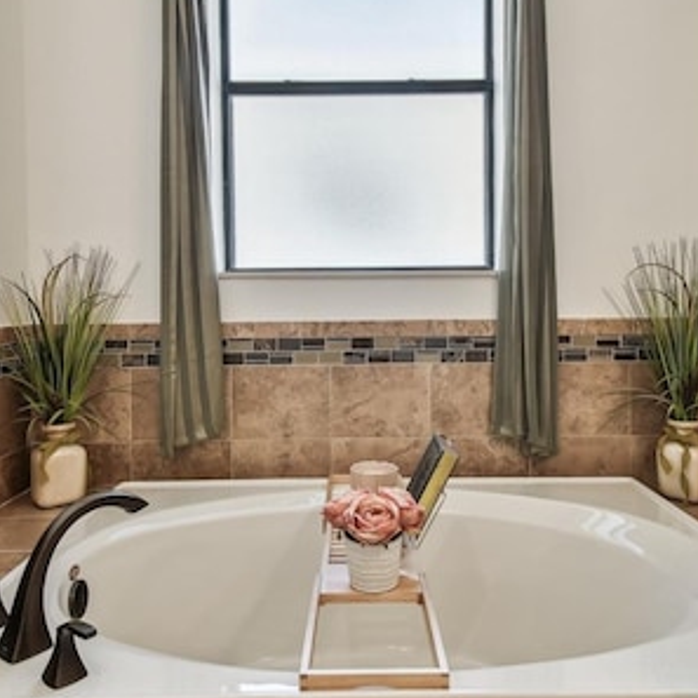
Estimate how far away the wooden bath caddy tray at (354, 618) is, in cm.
121.8
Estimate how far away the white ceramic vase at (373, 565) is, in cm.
127.4
